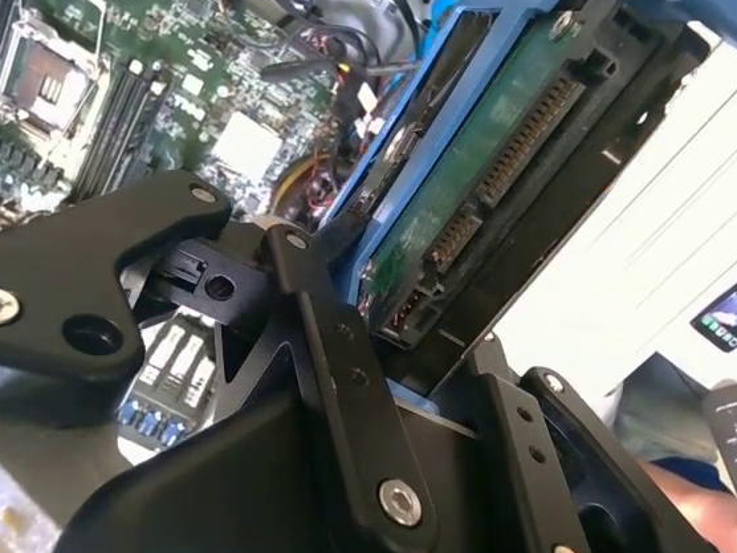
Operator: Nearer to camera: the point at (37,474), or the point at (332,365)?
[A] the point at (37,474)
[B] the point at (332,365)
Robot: A
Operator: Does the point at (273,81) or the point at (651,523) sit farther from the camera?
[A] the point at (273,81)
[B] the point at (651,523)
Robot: A
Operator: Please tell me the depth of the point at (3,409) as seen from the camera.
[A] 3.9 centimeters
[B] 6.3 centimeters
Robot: B
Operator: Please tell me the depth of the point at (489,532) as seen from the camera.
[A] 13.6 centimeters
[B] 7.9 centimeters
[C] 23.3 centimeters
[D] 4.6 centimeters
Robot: B
